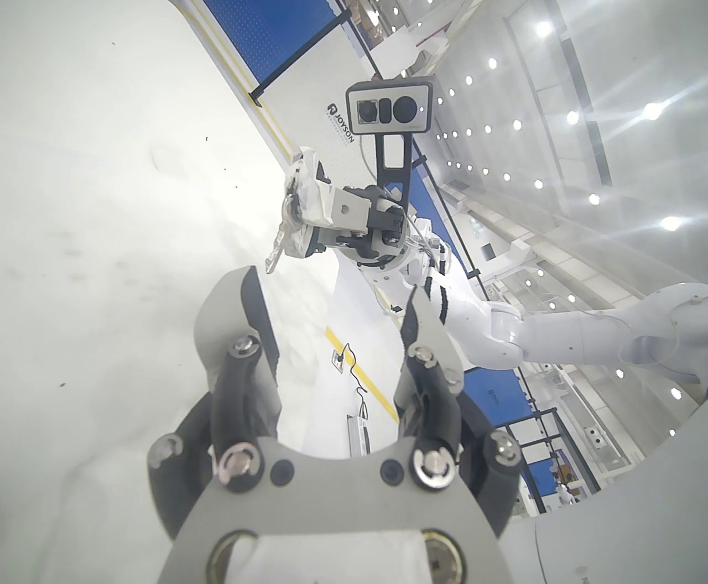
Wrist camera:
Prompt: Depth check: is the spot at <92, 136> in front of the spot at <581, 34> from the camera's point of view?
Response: yes

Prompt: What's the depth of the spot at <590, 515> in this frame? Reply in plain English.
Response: Measured from the camera, the spot at <590, 515> is 0.29 metres away.

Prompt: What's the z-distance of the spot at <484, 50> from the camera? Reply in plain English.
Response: The range from the camera to the spot at <484, 50> is 4.83 metres.

